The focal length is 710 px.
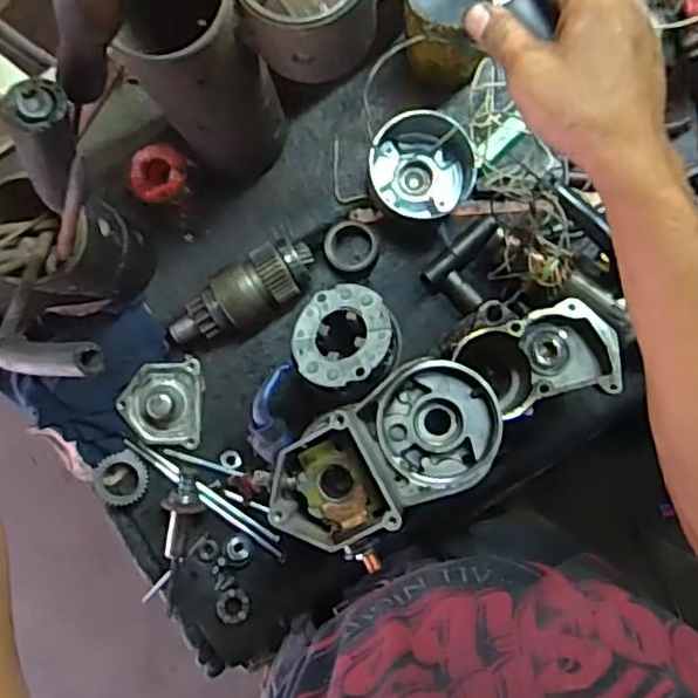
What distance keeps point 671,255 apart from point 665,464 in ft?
0.391

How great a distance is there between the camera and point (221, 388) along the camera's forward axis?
0.669 metres

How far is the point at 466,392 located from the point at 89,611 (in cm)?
125.3

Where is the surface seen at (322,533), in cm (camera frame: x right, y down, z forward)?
(-1.7, 11.9, 45.6)

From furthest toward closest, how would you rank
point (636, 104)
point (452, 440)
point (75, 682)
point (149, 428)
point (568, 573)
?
1. point (75, 682)
2. point (149, 428)
3. point (452, 440)
4. point (568, 573)
5. point (636, 104)

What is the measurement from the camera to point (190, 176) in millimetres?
670

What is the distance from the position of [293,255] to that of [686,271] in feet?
1.139

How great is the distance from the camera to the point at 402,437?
0.530 meters

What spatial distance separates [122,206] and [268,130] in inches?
6.33

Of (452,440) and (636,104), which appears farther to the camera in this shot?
(452,440)

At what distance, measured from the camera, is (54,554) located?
146.1 centimetres

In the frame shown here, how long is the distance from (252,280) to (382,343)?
15.9 cm

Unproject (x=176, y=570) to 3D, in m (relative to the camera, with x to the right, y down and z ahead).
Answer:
(-0.159, 0.204, 0.650)

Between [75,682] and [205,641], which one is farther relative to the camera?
[75,682]

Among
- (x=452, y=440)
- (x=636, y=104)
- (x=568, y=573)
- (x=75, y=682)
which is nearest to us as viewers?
(x=636, y=104)

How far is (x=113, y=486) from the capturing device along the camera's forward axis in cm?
65.6

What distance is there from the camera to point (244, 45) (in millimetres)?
483

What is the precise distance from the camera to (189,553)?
2.128 feet

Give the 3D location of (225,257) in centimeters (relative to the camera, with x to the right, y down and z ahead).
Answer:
(-11.6, -8.6, 66.5)

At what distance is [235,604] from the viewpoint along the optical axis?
0.638m

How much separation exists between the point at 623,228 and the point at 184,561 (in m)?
0.479

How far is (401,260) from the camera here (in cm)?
66.0

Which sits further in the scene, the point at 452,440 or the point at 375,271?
the point at 375,271
